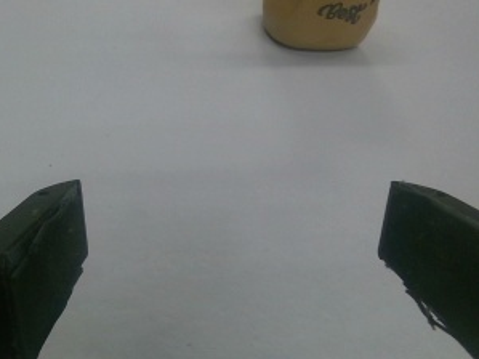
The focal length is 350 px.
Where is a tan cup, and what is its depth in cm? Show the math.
Location: (308, 24)
Edge pixels: (263, 24), (372, 24)
Apparent size = 372 - 263 = 109 px
Real size ≈ 7.9 cm
Distance from the camera = focal length * real size / apparent size = 350 * 7.9 / 109 = 25.4 cm
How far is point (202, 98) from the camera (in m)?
0.22
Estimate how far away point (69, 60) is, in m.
0.23
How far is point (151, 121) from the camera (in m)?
0.20
